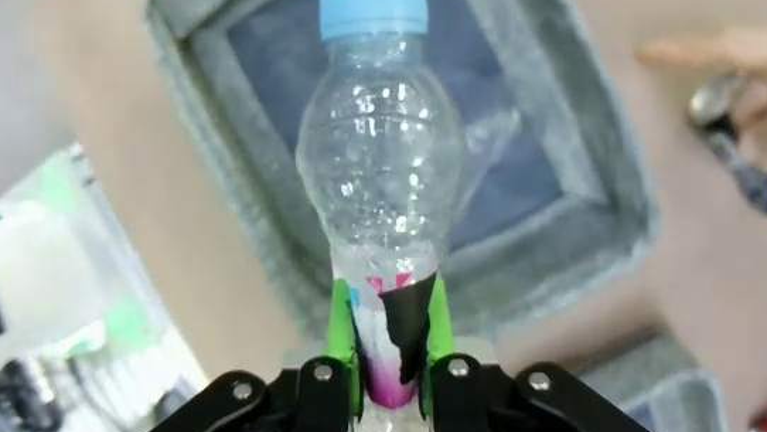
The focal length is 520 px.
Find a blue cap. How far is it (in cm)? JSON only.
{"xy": [361, 4], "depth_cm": 13.3}
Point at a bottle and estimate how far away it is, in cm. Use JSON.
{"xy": [381, 142], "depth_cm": 12.9}
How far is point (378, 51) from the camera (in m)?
0.13
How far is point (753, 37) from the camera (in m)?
0.20
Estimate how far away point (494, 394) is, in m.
0.11
